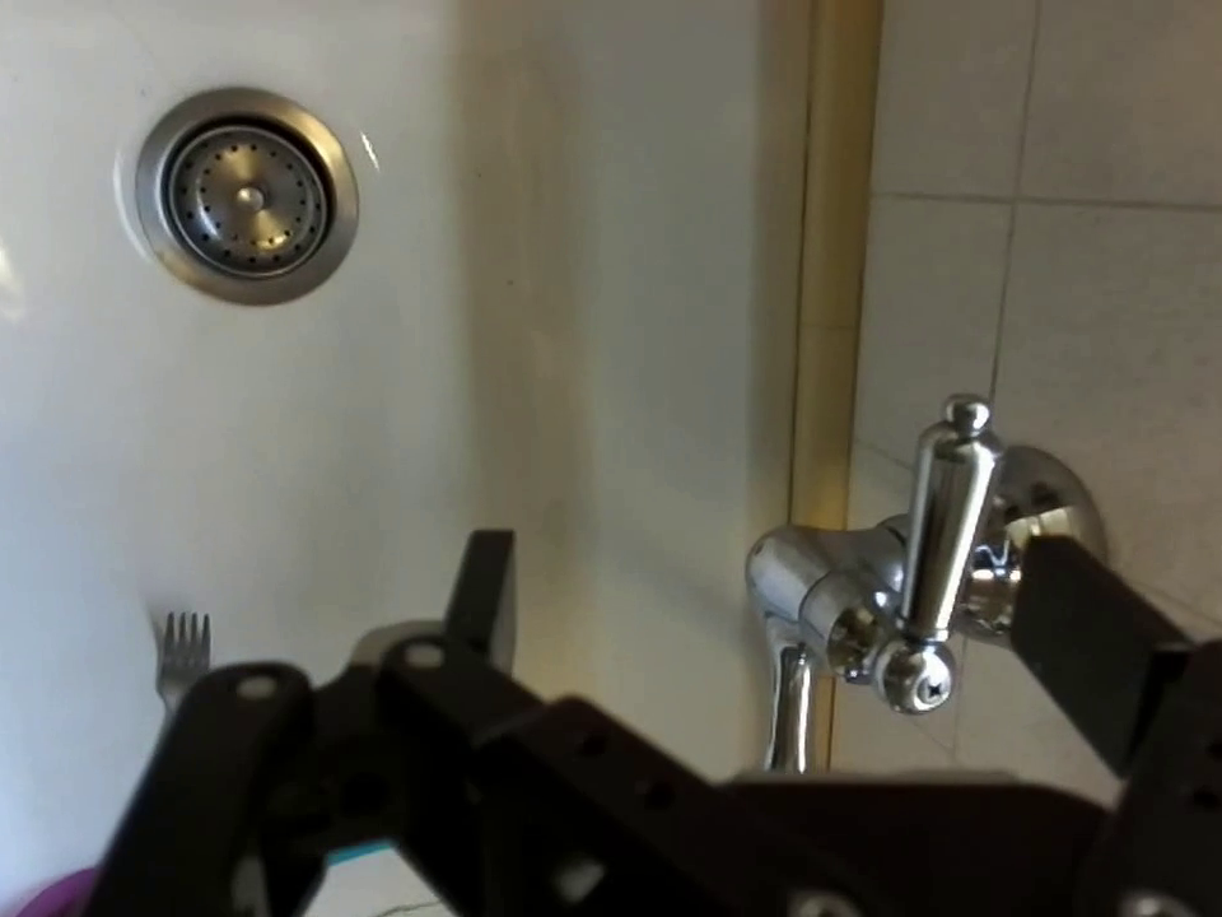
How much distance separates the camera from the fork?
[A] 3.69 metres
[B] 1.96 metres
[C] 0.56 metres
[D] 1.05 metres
C
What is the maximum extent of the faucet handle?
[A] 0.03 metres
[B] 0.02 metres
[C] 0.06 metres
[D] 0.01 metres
C
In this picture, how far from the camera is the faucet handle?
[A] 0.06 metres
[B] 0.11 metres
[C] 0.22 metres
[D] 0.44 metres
C
